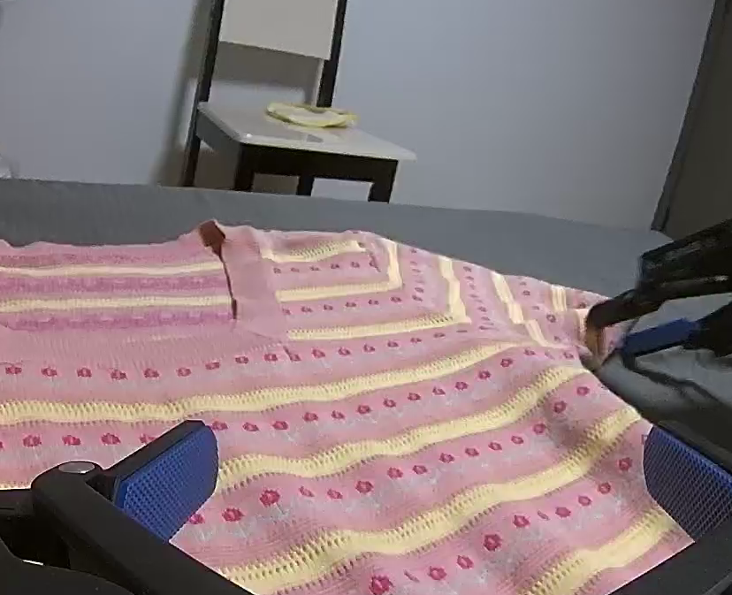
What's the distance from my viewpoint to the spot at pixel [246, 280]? 42.6 cm
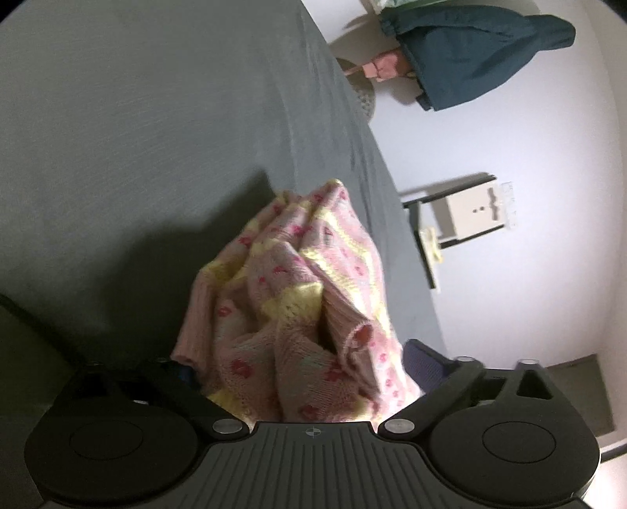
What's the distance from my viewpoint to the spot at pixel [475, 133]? 136.2 cm
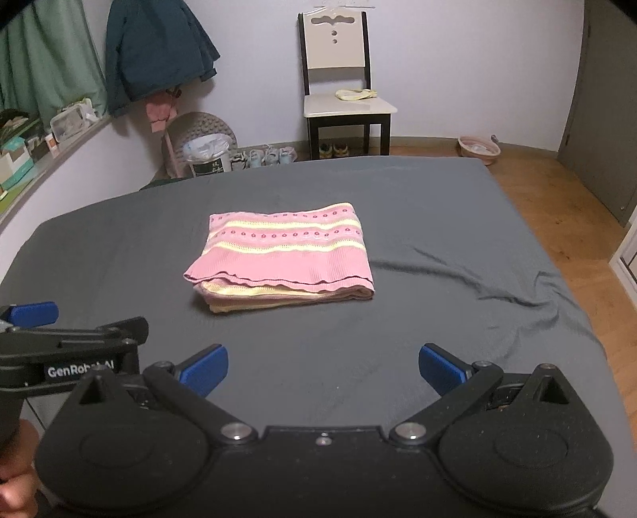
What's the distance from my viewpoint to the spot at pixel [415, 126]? 166.3 cm
